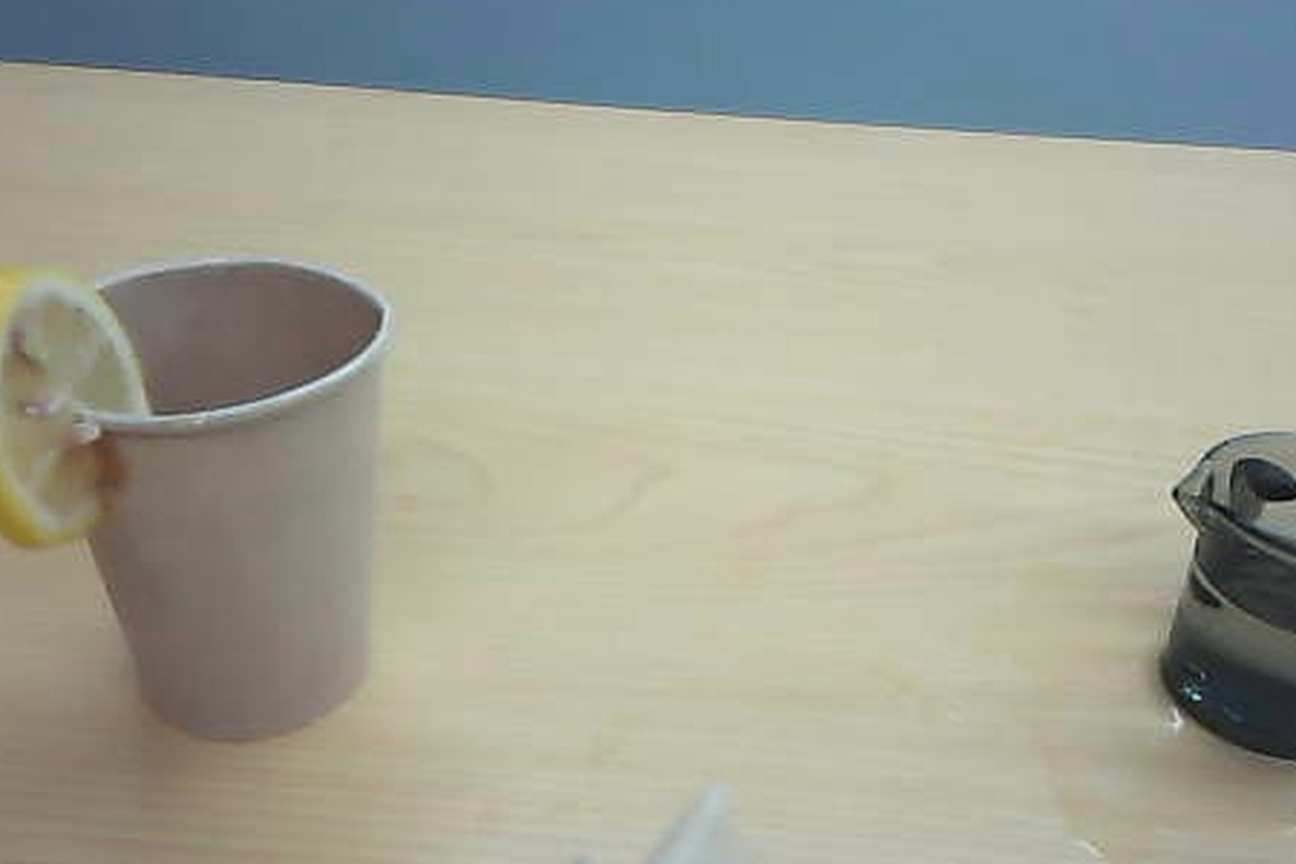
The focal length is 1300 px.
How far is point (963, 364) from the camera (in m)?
0.491
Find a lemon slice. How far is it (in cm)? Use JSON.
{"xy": [33, 352], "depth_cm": 24.3}
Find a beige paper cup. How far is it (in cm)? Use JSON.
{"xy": [237, 537], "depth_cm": 27.0}
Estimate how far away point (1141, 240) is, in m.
0.608
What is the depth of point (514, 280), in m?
0.533
